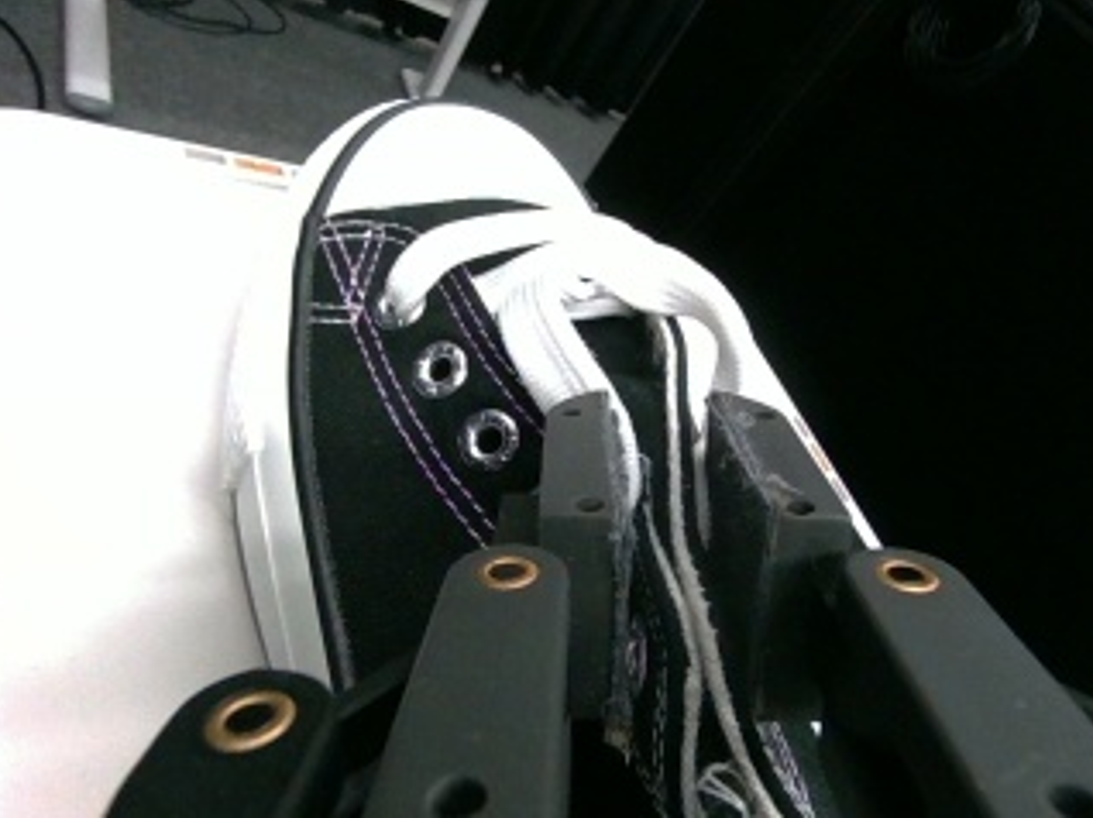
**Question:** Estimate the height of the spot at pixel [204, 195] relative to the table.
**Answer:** 0.000 meters.

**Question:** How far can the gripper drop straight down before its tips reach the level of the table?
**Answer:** 0.064 meters.

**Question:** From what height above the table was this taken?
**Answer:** 0.130 meters.

